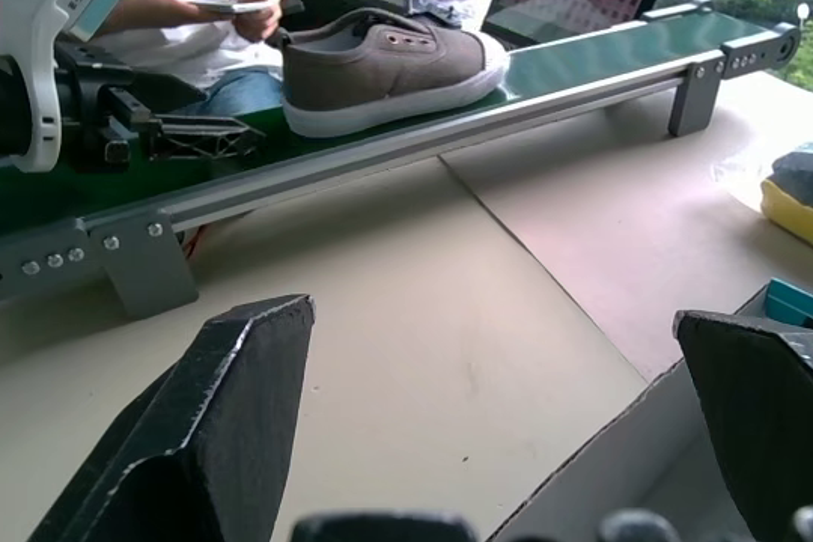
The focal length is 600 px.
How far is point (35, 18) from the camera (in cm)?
27.0
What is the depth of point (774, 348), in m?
0.075
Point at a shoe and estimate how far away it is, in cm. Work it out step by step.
Location: (375, 68)
Edge pixels: (379, 11), (405, 118)
Span in pixels = sqrt((405 - 379)^2 + (118 - 11)^2) = 110 px
Real span: about 7.1 cm
Distance = focal length * real span / span in pixels = 600 * 7.1 / 110 = 38.7 cm
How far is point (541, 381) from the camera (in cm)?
32.8
